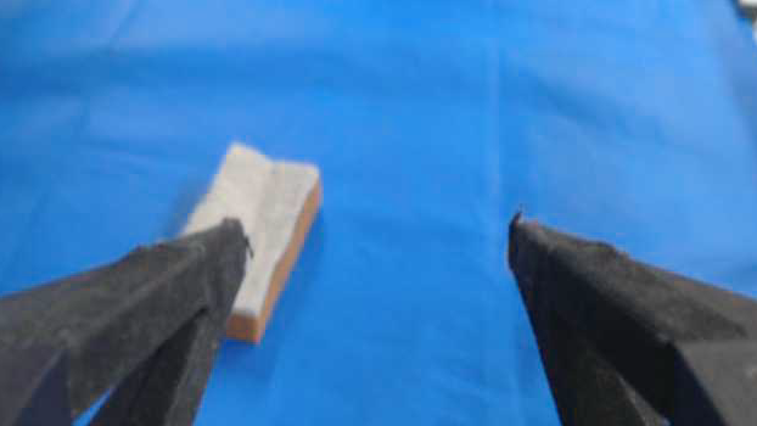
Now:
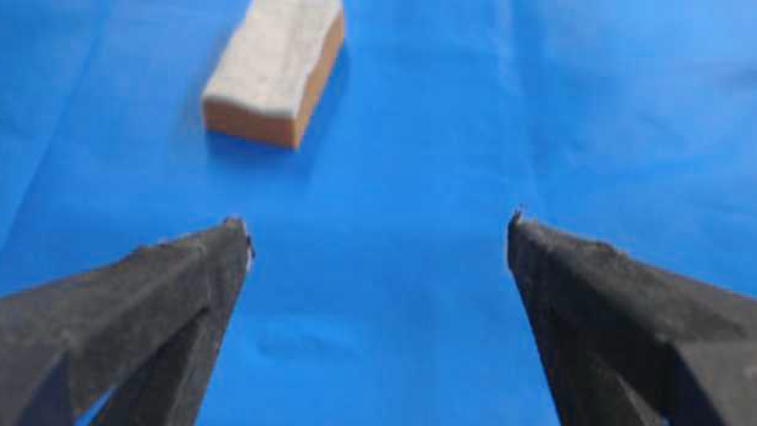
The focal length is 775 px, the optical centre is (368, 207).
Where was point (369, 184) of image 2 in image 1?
[334, 397]
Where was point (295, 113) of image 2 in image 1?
[256, 313]
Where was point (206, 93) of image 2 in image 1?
hidden
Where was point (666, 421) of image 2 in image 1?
on the gripper
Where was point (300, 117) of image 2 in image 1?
[261, 314]
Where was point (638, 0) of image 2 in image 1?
[639, 171]
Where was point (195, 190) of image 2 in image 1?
hidden
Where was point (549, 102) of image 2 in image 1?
hidden
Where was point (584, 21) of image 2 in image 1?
[581, 195]
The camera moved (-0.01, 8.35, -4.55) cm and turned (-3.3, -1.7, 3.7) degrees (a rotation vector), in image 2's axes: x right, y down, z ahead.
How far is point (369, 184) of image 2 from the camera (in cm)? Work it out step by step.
Match in image 1: (334, 397)
Lens distortion: small
Corrected for the turn = (334, 397) rotated by (3.3, 1.7, -3.7) degrees = (368, 351)
Shift in y = 351 - 184 = 167 px
Pixels from centre = 351 - 207 = 144 px
Depth = (focal length * move down - pixels from centre * move ahead) / shift = (775 * 8.35 - 144 * (-4.55)) / 167 = (6471.25 - (-655.2)) / 167 = 7126.45 / 167 = 42.7 cm
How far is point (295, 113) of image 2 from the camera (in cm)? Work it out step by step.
Match in image 1: (256, 313)
Lens distortion: small
Corrected for the turn = (256, 313) rotated by (3.3, 1.7, -3.7) degrees = (286, 274)
Shift in y = 274 - 113 = 161 px
Pixels from centre = 274 - 207 = 67 px
Depth = (focal length * move down - pixels from centre * move ahead) / shift = (775 * 8.35 - 67 * (-4.55)) / 161 = (6471.25 - (-304.85)) / 161 = 6776.1 / 161 = 42.1 cm
